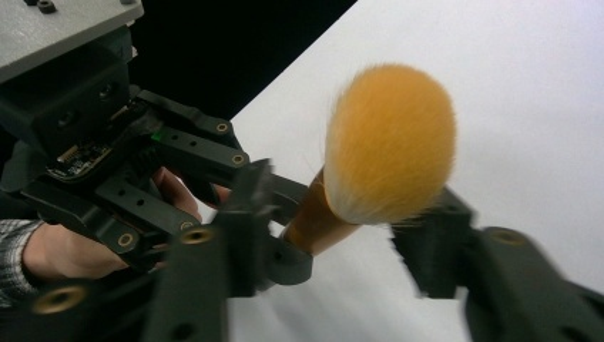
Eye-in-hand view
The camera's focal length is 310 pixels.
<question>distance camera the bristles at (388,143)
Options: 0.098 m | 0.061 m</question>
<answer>0.061 m</answer>
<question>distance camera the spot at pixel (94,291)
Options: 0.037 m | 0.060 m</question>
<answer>0.060 m</answer>
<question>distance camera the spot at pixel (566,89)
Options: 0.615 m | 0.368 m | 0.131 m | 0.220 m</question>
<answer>0.220 m</answer>
